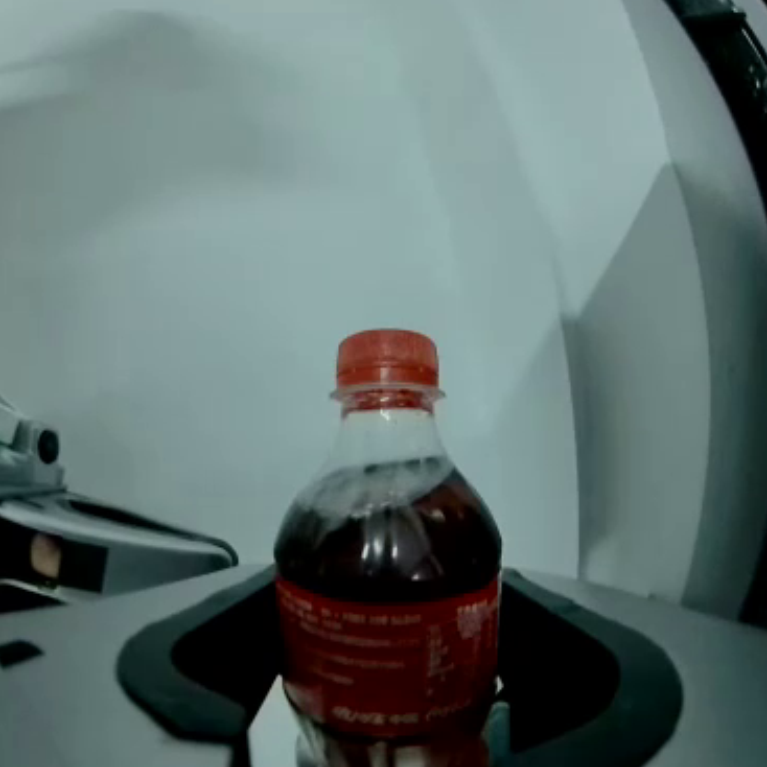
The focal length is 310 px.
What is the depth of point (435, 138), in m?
0.40
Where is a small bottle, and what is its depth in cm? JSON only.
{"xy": [389, 544], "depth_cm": 6.1}
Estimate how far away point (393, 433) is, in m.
0.08
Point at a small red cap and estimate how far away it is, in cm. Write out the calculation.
Position in the image: (370, 358)
Opposite edges: (336, 360), (437, 358)
Size in pixels = √((437 − 336)² + (360 − 358)²) = 101 px
Real size ≈ 2.7 cm
Depth = focal length × real size ÷ size in pixels = 310 × 2.7 ÷ 101 = 8.3 cm
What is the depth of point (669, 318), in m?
0.32
